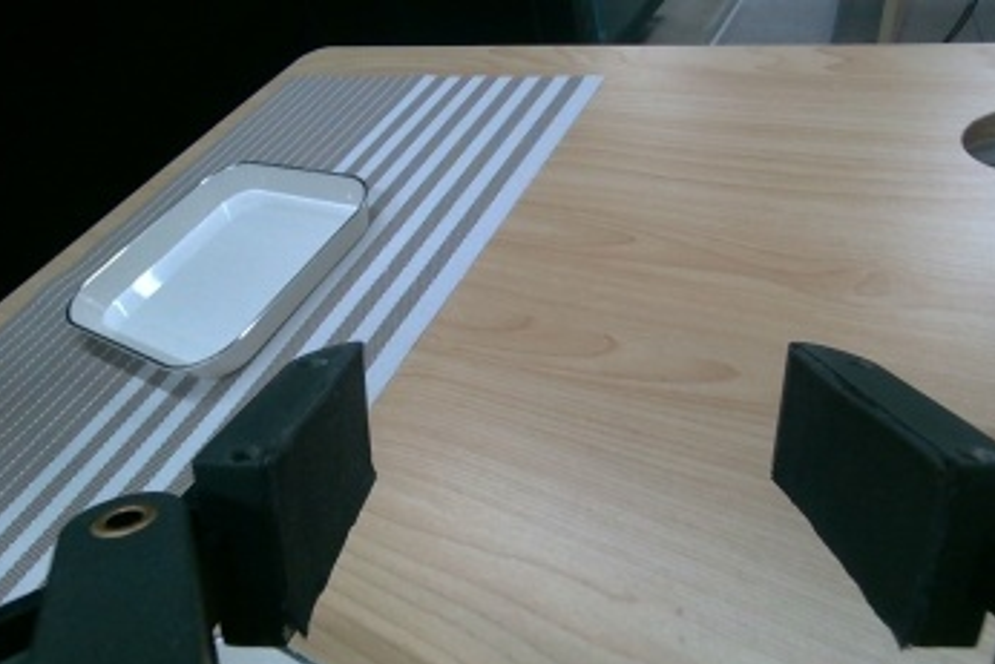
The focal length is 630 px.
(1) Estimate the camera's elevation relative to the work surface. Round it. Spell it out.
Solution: twenty centimetres
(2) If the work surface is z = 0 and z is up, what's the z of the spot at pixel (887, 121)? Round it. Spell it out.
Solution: zero centimetres
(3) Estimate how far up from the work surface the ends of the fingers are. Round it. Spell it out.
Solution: eleven centimetres
